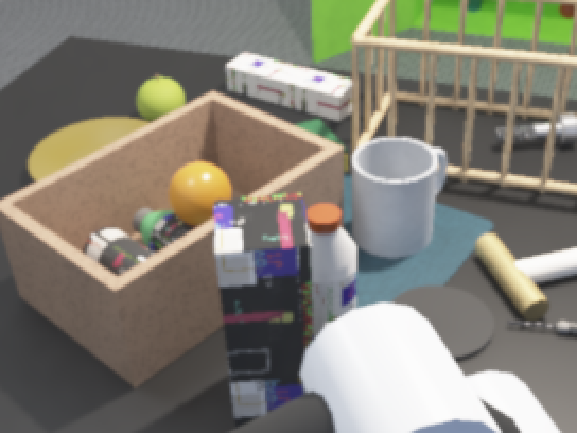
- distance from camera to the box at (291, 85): 122cm
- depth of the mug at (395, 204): 92cm
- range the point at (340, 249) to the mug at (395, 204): 15cm
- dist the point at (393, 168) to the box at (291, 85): 28cm
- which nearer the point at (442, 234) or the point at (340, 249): the point at (340, 249)
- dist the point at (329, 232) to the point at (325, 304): 7cm
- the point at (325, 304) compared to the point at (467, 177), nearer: the point at (325, 304)
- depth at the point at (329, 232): 78cm
